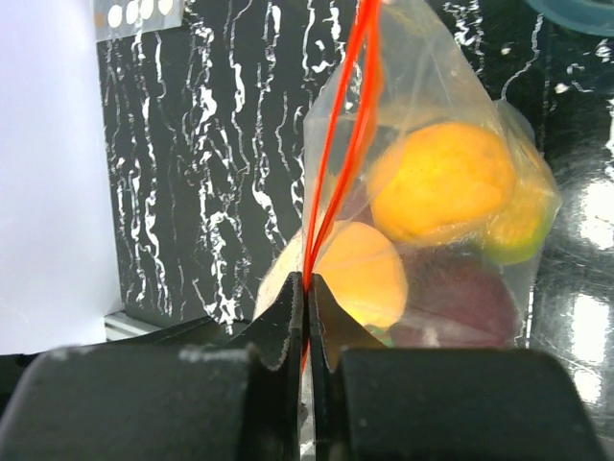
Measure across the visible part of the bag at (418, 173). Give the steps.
Physical size ≈ 20.6 cm
Opposite edges: (305, 173), (551, 173)
Apparent size = 551 − 305 = 246 px
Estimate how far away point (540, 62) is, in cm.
26.8
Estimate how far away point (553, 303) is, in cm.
28.4
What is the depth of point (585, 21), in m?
0.25
